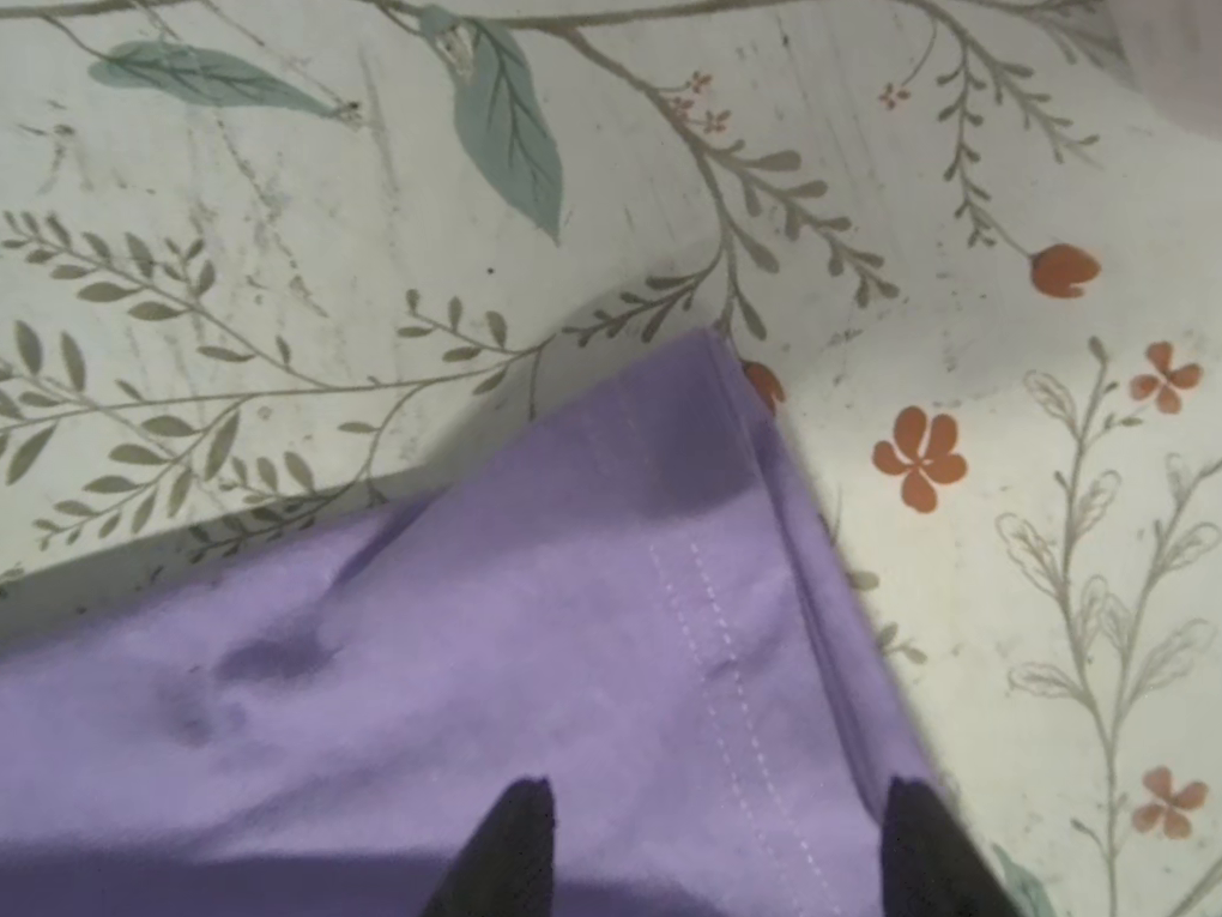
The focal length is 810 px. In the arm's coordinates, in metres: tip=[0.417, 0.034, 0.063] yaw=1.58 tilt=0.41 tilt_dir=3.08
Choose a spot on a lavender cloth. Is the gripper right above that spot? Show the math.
Lavender cloth: at (72, 880)
Going straight down, the gripper lands at: (708, 652)
Gap right in the picture ≈ -0.113 m
Gap up in the picture ≈ -0.038 m
Picture right, in the arm's axes = (cos(yaw), sin(yaw)) = (cos(1.58), sin(1.58)) = (-0.009, 1.000)
Picture up, in the arm's axes = (-sin(yaw), cos(yaw)) = (-1.000, -0.009)
Move = gap right × picture right + gap up × picture up = -0.113 × (-0.009, 1.000) + (-0.038) × (-1.000, -0.009) = (0.039, -0.113) m
Goal = tip + move = (0.417, 0.034) + (0.039, -0.113) = (0.456, -0.079) m
Distance to move = √(0.039² + (-0.113)²) = 0.120 m
Lined up (within 0.02 m)? 0.120 ≥ 0.02, so no
